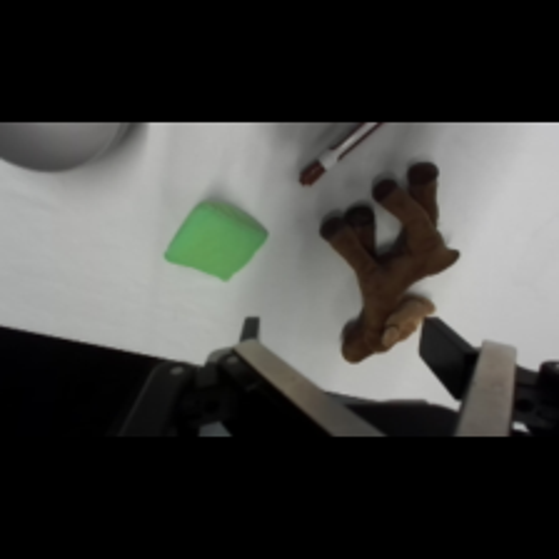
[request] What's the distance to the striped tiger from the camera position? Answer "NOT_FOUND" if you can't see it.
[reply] NOT_FOUND
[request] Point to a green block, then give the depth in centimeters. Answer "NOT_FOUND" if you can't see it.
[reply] (218, 240), 32.7 centimeters
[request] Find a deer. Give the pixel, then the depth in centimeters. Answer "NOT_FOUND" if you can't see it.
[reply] (390, 268), 33.8 centimeters
